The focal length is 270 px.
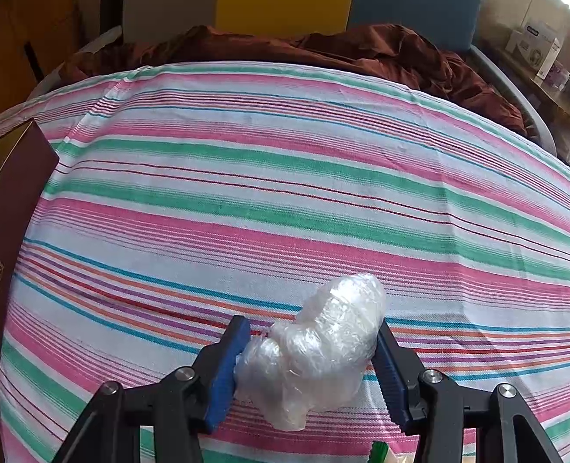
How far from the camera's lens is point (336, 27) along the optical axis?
0.57m

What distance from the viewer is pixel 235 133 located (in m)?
0.19

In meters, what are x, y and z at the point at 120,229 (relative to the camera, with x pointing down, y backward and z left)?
(-0.003, -0.143, 0.102)

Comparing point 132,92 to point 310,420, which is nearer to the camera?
point 310,420

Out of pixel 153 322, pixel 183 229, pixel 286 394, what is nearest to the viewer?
pixel 286 394

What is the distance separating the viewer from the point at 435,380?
0.217 feet

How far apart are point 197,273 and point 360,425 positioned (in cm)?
11.0

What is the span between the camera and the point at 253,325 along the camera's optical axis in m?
0.12

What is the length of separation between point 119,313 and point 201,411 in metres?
0.09

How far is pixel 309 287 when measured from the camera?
0.429ft

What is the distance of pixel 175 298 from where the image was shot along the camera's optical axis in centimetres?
12.4

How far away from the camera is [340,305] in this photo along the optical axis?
0.09m

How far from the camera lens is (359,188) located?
0.544ft

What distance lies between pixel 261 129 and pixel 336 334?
157 millimetres

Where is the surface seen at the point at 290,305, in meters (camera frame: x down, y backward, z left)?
(0.035, -0.126, -0.002)

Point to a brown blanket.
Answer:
(309, 48)

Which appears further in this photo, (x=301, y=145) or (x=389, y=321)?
(x=301, y=145)

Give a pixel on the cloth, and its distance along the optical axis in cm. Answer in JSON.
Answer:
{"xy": [309, 192], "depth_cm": 16.2}

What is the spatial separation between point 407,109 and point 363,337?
0.23m
